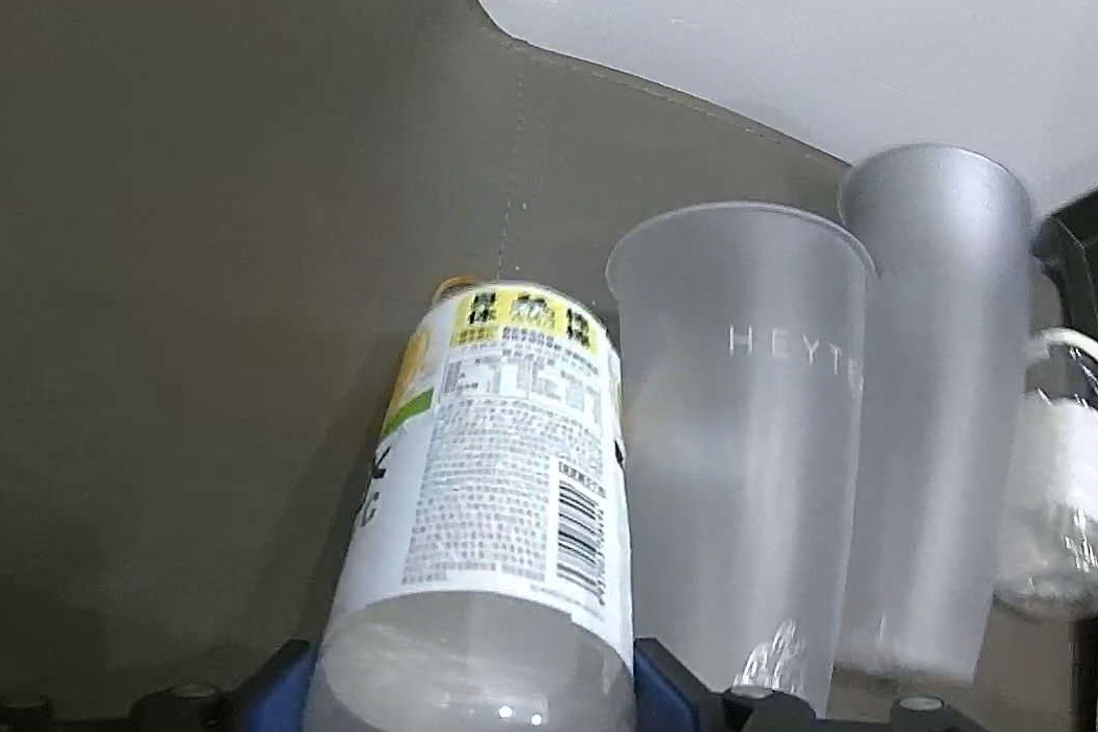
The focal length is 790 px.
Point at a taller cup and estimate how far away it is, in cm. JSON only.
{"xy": [741, 303], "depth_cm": 20.2}
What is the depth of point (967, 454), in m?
0.223
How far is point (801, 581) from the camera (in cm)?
19.6
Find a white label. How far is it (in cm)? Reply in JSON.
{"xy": [496, 468], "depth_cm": 14.4}
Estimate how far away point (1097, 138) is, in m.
0.286
